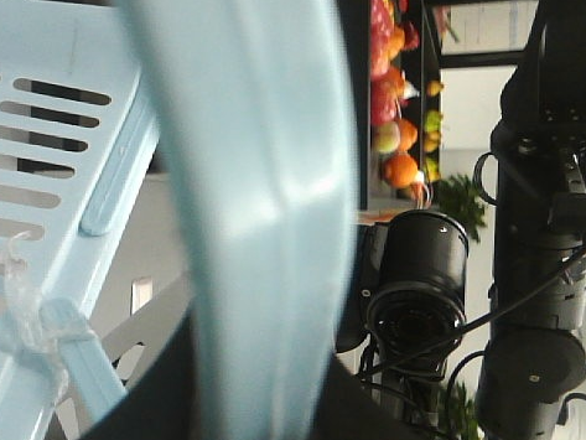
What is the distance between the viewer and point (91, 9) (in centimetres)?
30.0

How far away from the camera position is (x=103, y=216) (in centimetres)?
26.3

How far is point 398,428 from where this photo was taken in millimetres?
77

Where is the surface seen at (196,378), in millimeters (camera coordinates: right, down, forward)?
(-13, 22, 84)

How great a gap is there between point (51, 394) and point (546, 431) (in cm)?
32.2

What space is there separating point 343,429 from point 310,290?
1.7 centimetres

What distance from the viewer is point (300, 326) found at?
0.083 metres

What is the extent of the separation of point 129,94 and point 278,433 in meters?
0.243

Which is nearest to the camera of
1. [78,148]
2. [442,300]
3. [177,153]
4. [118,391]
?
[177,153]

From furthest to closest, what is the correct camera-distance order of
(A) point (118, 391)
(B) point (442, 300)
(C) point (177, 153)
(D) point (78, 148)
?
(B) point (442, 300)
(D) point (78, 148)
(A) point (118, 391)
(C) point (177, 153)

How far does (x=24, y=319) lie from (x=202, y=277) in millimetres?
187

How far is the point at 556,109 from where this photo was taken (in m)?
0.329

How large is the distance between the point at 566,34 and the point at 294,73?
0.291m

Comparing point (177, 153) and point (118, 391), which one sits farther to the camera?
point (118, 391)

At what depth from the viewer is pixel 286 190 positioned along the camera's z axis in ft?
0.229

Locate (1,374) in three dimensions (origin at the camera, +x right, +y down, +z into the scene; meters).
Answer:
(-0.099, 0.053, 0.205)

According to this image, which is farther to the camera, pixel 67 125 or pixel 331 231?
pixel 67 125

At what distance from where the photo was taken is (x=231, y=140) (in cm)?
6.3

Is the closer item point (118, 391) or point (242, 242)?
point (242, 242)

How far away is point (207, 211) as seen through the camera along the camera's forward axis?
6.1 cm

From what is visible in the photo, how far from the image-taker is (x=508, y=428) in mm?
406

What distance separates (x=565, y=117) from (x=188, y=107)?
313 mm

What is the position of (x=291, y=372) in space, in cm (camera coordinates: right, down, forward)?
(0.0, 2.2, 8.8)
